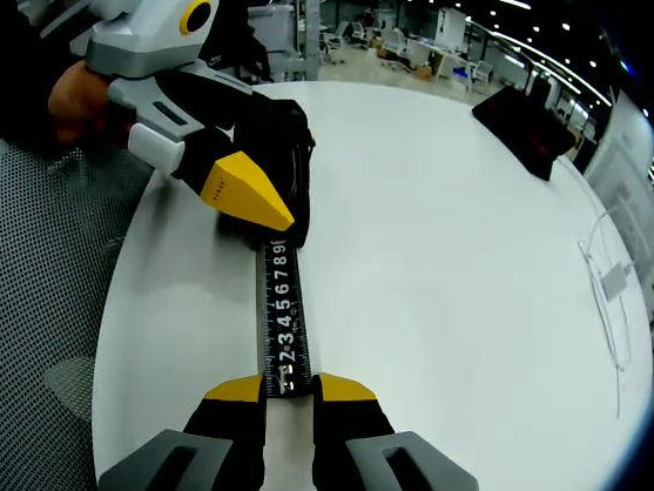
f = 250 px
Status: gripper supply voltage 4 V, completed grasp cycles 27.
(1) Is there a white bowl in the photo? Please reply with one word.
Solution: No
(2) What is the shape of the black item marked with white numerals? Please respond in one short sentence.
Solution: It is a long, narrow, straight strip.
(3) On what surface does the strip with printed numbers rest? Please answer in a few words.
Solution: A smooth white tabletop
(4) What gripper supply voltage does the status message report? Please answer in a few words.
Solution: 4 V
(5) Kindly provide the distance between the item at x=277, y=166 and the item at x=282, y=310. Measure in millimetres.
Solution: Roughly 85 mm.
